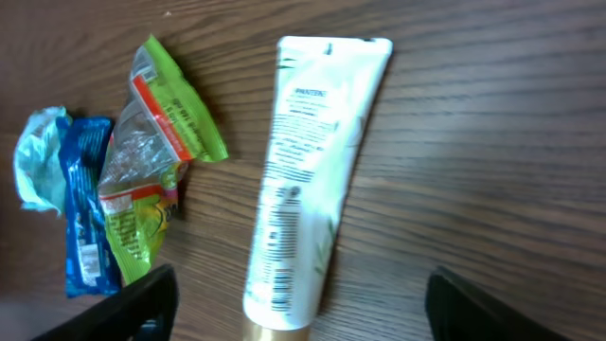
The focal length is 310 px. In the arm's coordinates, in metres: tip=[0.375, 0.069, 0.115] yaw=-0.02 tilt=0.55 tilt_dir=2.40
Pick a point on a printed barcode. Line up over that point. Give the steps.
Printed barcode: at (282, 278)
Spot straight below the gripper: (377, 208)
Error right in the picture ≈ -0.046 m
Error up in the picture ≈ -0.037 m
Picture right, in the arm's axes = (cos(yaw), sin(yaw)) = (cos(-0.02), sin(-0.02)) = (1.000, -0.020)
Picture up, in the arm's axes = (-sin(yaw), cos(yaw)) = (0.020, 1.000)
Move = error right × picture right + error up × picture up = -0.046 × (1.000, -0.020) + (-0.037) × (0.020, 1.000) = (-0.047, -0.036) m
Goal = tip + move = (0.375, 0.069) + (-0.047, -0.036) = (0.328, 0.033) m
Length of the move = √((-0.047)² + (-0.036)²) = 0.059 m
Lined up before moving (within 0.02 m)? 0.059 ≥ 0.02, so no
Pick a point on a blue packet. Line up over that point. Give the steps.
Blue packet: at (91, 265)
Spot straight below the gripper: (377, 208)
Error right in the picture ≈ -0.289 m
Error up in the picture ≈ -0.085 m
Picture right, in the arm's axes = (cos(yaw), sin(yaw)) = (cos(-0.02), sin(-0.02)) = (1.000, -0.020)
Picture up, in the arm's axes = (-sin(yaw), cos(yaw)) = (0.020, 1.000)
Move = error right × picture right + error up × picture up = -0.289 × (1.000, -0.020) + (-0.085) × (0.020, 1.000) = (-0.291, -0.079) m
Goal = tip + move = (0.375, 0.069) + (-0.291, -0.079) = (0.084, -0.010) m
Length of the move = √((-0.291)² + (-0.079)²) = 0.302 m
Lined up before moving (within 0.02 m)? 0.302 ≥ 0.02, so no
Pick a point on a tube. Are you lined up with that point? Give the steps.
Tube: at (331, 67)
Spot straight below the gripper: (377, 208)
Error right in the picture ≈ -0.027 m
Error up in the picture ≈ 0.091 m
Picture right, in the arm's axes = (cos(yaw), sin(yaw)) = (cos(-0.02), sin(-0.02)) = (1.000, -0.020)
Picture up, in the arm's axes = (-sin(yaw), cos(yaw)) = (0.020, 1.000)
Move = error right × picture right + error up × picture up = -0.027 × (1.000, -0.020) + 0.091 × (0.020, 1.000) = (-0.025, 0.092) m
Goal = tip + move = (0.375, 0.069) + (-0.025, 0.092) = (0.350, 0.161) m
Length of the move = √((-0.025)² + 0.092²) = 0.095 m
Lined up (within 0.02 m)? 0.095 ≥ 0.02, so no
